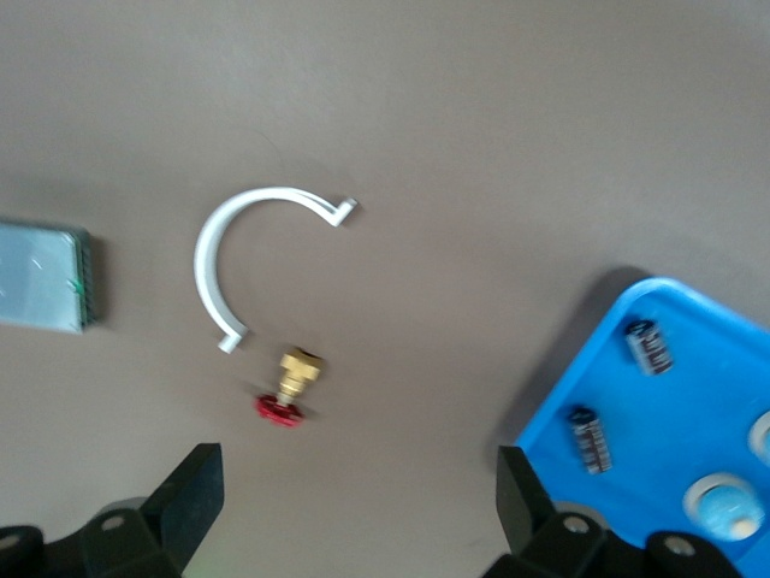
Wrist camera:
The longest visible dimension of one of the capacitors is 0.071m.
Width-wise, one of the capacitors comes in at 0.029m.
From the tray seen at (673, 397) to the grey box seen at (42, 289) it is 0.636m.
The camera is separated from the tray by 0.473m.
